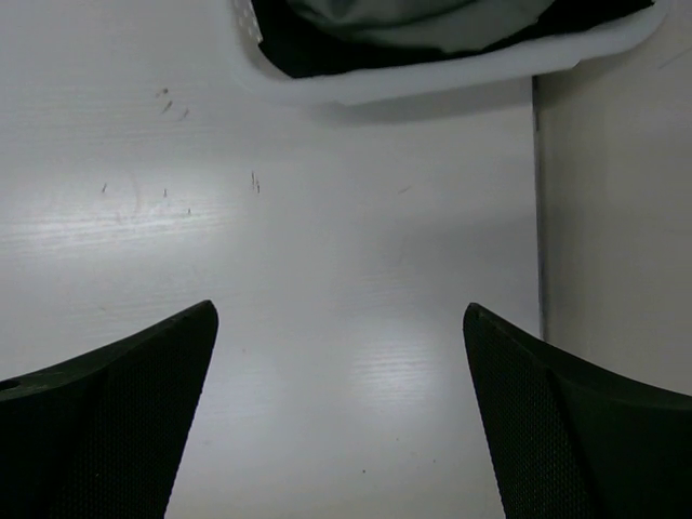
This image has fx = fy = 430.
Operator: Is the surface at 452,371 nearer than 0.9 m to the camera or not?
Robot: Yes
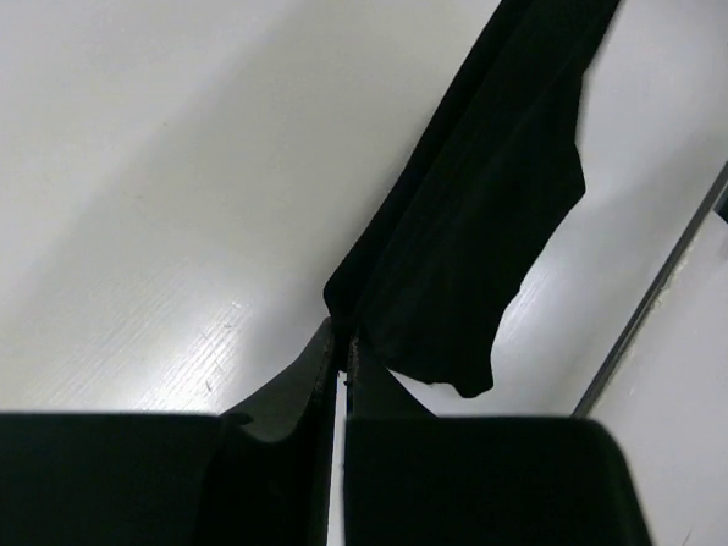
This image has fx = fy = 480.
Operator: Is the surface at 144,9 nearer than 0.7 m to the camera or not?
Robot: Yes
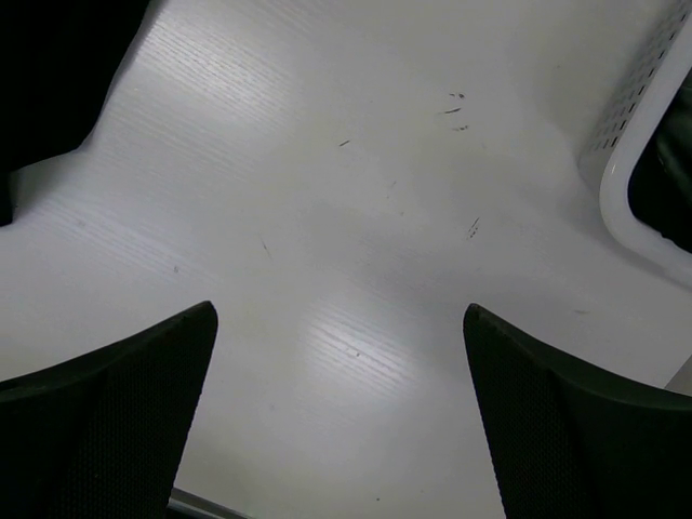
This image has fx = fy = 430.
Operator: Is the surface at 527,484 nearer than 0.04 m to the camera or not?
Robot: No
